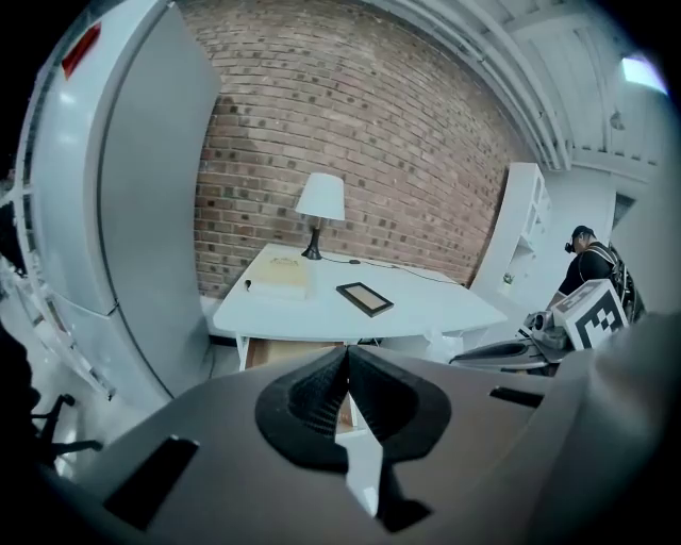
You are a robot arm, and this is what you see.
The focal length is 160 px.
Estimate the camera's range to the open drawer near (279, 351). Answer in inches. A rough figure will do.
About 19 inches.
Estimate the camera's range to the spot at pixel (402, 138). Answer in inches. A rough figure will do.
About 29 inches.
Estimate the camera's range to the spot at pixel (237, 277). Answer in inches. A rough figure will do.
About 32 inches.
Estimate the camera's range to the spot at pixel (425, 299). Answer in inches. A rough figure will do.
About 24 inches.
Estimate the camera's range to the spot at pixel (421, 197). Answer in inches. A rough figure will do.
About 36 inches.
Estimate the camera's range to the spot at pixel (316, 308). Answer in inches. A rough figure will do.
About 16 inches.
